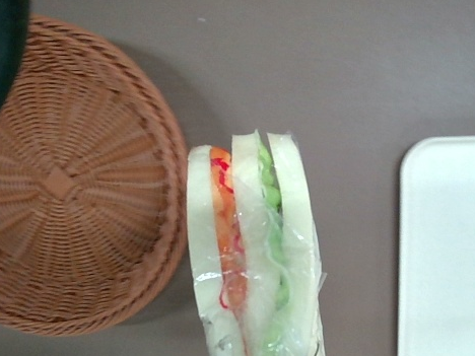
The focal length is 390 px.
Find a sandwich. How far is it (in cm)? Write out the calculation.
Position in the image: (255, 274)
Opposite edges: (196, 309), (320, 289)
Size in pixels = √((320 − 196)² + (309 − 289)²) = 126 px
True size ≈ 3.9 cm
Distance = focal length × true size / size in pixels = 390 × 3.9 / 126 = 12.1 cm
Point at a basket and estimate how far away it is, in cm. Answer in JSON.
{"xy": [66, 178], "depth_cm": 39.3}
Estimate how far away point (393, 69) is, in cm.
37.4
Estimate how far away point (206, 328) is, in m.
0.118
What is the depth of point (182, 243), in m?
0.361
